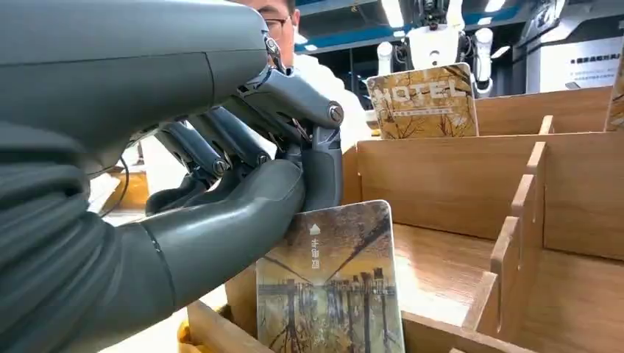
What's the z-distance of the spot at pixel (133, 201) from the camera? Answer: 48.8 cm
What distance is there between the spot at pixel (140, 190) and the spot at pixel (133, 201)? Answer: 2.0 cm
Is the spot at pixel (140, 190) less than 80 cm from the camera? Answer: yes
